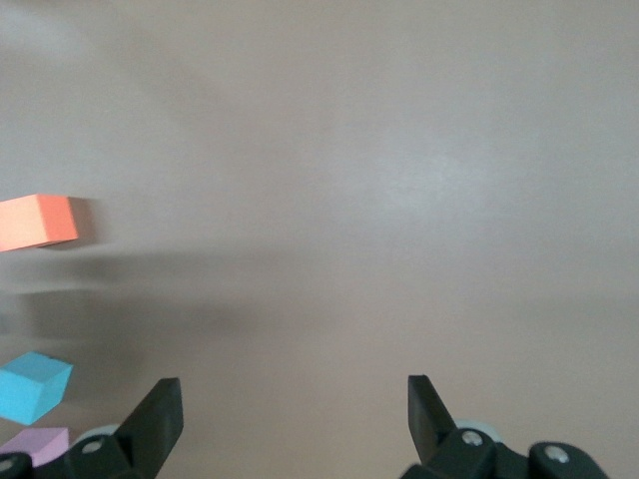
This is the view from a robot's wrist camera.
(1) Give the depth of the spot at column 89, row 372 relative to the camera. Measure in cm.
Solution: 54.5 centimetres
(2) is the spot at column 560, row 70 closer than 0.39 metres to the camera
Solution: No
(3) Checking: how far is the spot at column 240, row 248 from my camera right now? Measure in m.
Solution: 0.527 metres
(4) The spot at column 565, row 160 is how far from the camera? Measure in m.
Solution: 0.512 metres
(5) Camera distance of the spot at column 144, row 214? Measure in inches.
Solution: 20.7 inches
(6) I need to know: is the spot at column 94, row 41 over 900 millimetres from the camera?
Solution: No
